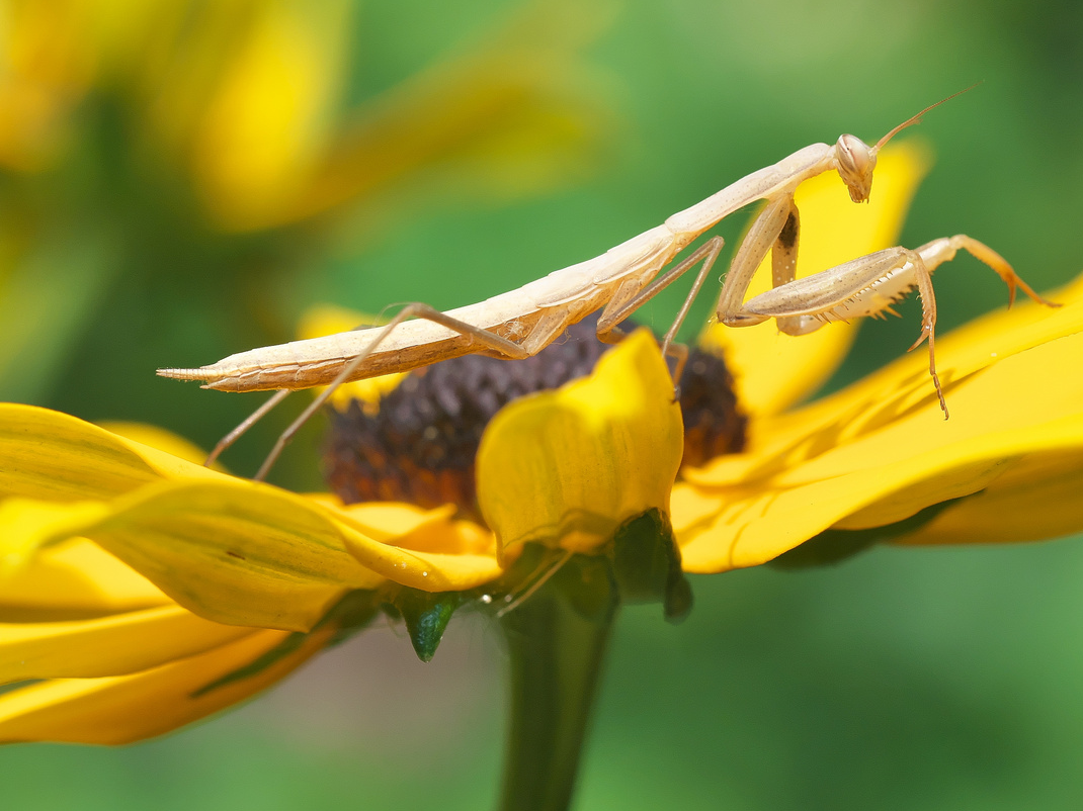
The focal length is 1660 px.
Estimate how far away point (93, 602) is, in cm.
6.9
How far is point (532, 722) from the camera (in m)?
0.068
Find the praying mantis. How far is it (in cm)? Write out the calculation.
Location: (630, 291)
Endpoints: (170, 377), (984, 246)
Apparent size = sqrt((984 - 170)^2 + (377 - 246)^2) = 824 px
True size: about 4.0 cm
Distance = focal length * true size / apparent size = 1660 * 4.0 / 824 = 8.1 cm
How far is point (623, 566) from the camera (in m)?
0.062
